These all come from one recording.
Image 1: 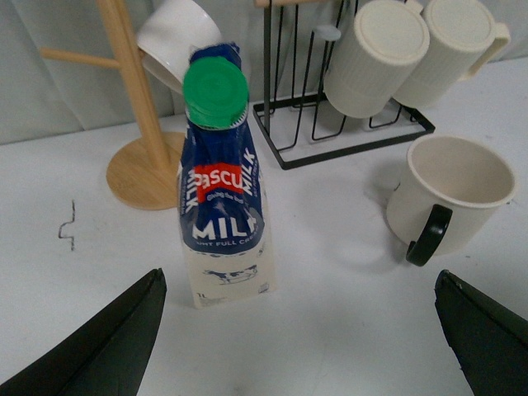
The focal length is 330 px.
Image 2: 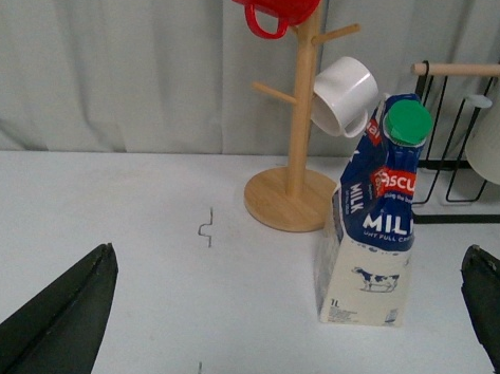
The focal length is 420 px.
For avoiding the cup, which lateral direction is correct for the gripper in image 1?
Left.
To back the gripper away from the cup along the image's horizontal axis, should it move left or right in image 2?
Left.
